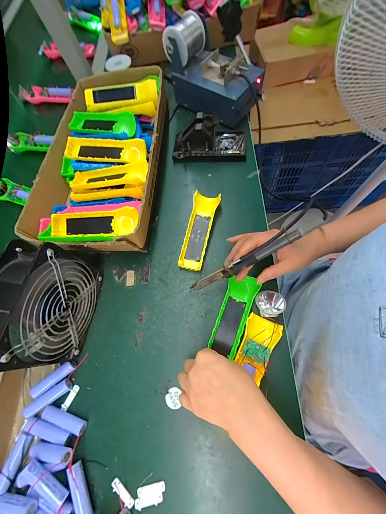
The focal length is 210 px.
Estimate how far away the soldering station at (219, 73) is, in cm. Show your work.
Opposite edges: (194, 11), (227, 127)
Physical span parallel to the image plane ≈ 25.9 cm
Apparent span = √((227 - 194)² + (127 - 11)²) = 121 px
Depth = focal length · physical span / apparent span = 210 · 25.9 / 121 = 45.0 cm
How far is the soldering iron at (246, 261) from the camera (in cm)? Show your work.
Opposite edges: (191, 288), (318, 226)
Physical span parallel to the image plane ≈ 20.2 cm
Apparent span = √((318 - 191)² + (288 - 226)²) = 141 px
Depth = focal length · physical span / apparent span = 210 · 20.2 / 141 = 30.1 cm
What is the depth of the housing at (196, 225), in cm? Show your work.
Opposite edges: (207, 197), (189, 270)
Physical span parallel to the image plane ≈ 14.2 cm
Apparent span = √((207 - 189)² + (270 - 197)²) = 75 px
Depth = focal length · physical span / apparent span = 210 · 14.2 / 75 = 39.8 cm
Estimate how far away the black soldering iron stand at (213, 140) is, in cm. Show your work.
Opposite edges: (175, 138), (245, 138)
Physical span parallel to the image plane ≈ 14.8 cm
Apparent span = 245 - 175 = 70 px
Depth = focal length · physical span / apparent span = 210 · 14.8 / 70 = 44.4 cm
